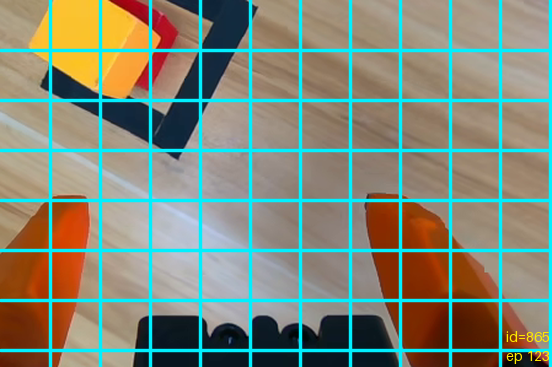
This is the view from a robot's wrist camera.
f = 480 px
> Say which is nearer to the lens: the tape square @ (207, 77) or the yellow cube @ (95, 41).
yellow cube
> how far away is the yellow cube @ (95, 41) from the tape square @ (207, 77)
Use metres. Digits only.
0.086
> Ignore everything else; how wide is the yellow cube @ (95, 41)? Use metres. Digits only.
0.053
